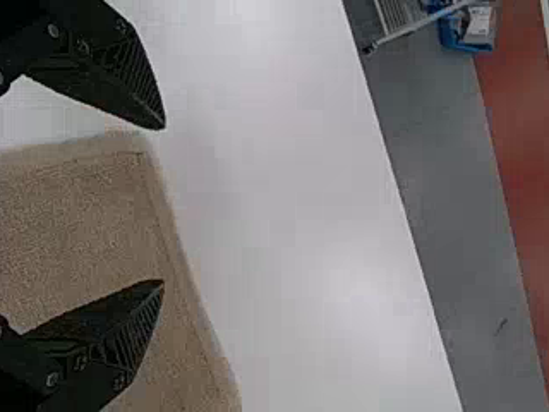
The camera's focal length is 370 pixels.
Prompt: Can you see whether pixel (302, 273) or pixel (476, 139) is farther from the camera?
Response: pixel (476, 139)

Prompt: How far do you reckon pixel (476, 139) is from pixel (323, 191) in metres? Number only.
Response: 1.797

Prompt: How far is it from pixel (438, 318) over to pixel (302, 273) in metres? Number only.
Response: 1.612

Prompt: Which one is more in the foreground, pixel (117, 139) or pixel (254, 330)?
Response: pixel (117, 139)

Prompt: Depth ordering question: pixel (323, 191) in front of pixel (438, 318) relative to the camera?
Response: Yes

